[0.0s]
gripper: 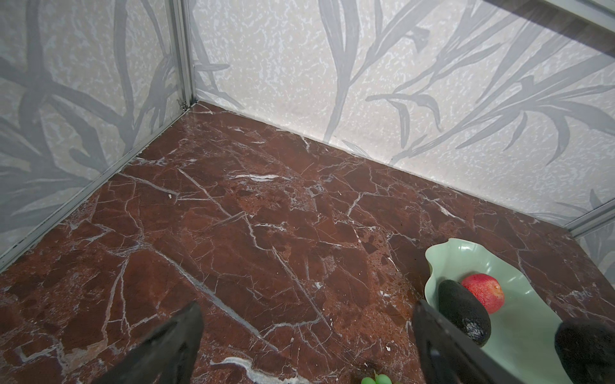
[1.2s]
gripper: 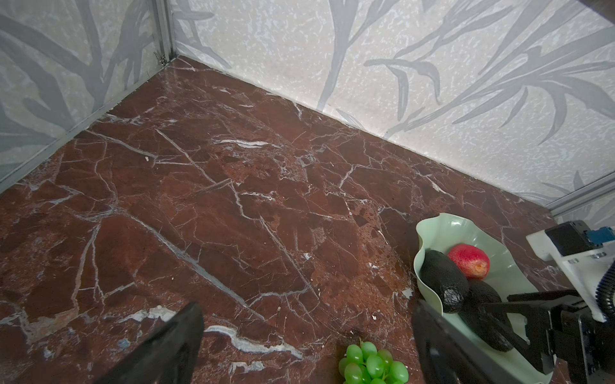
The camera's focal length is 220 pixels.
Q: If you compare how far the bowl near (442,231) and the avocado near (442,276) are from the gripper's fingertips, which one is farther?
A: the bowl
